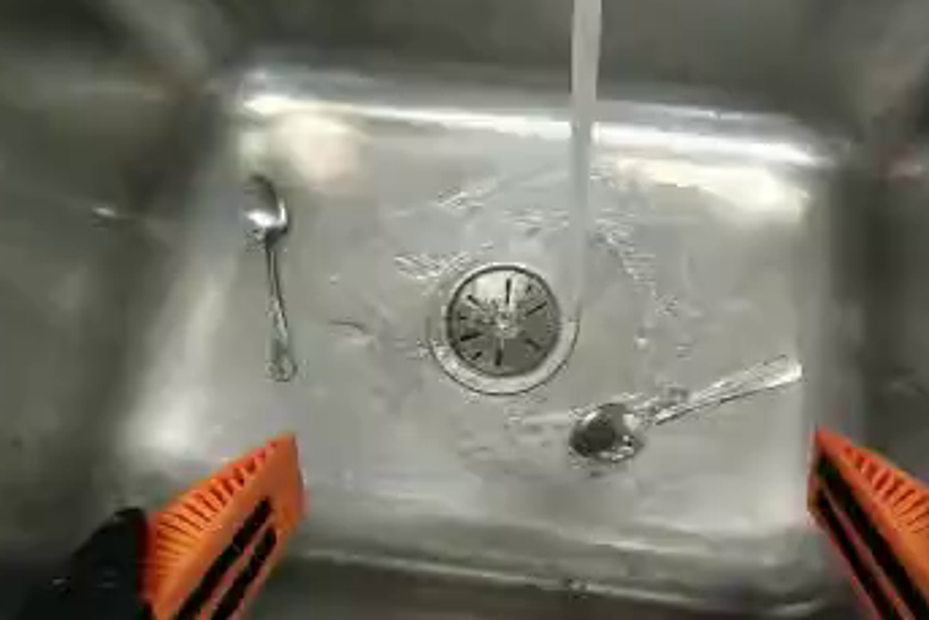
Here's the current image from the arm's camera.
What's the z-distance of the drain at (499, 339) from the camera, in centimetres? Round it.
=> 49
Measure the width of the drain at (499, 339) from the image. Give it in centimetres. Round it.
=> 10
